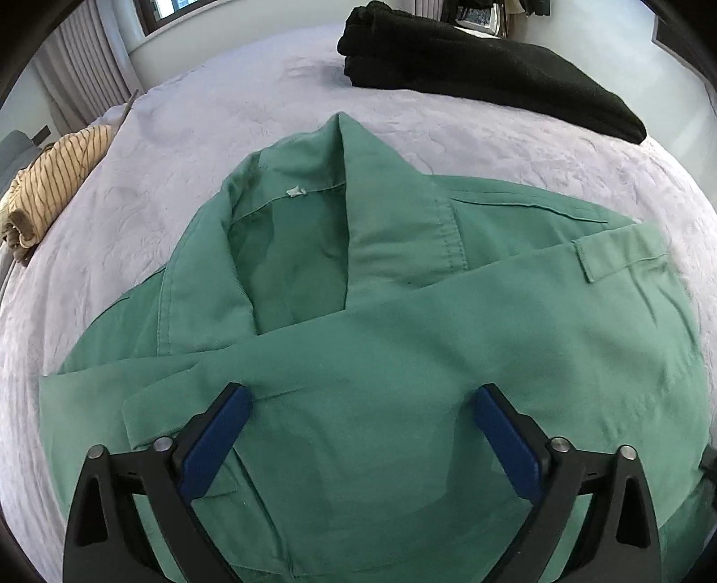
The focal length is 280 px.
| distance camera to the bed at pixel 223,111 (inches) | 11.1 |
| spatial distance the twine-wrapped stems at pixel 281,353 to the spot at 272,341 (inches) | Twine-wrapped stems not found |
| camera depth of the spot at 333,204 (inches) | 5.5 |
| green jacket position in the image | 403,358 |
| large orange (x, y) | No large orange visible |
